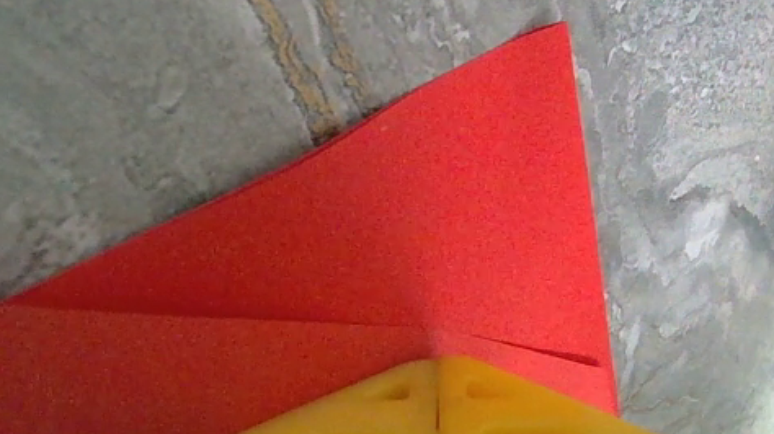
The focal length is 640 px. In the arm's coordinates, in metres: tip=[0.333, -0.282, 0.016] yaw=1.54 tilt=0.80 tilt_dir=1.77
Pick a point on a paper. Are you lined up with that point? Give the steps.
Paper: at (431, 234)
Going straight down, the gripper lands at: (423, 388)
Error right in the image ~ -0.001 m
Error up in the image ~ 0.026 m
Image right, in the arm's axes = (cos(yaw), sin(yaw)) = (cos(1.54), sin(1.54)) = (0.031, 1.000)
Image up, in the arm's axes = (-sin(yaw), cos(yaw)) = (-1.000, 0.031)
Move = error right * image right + error up * image up = -0.001 * (0.031, 1.000) + 0.026 * (-1.000, 0.031) = (-0.026, 0.000) m
Goal = tip + move = (0.333, -0.282) + (-0.026, 0.000) = (0.307, -0.282) m
Length of the move = sqrt((-0.026)**2 + 0.000**2) = 0.026 m
Lined up (within 0.02 m)? 0.026 >= 0.02, so no
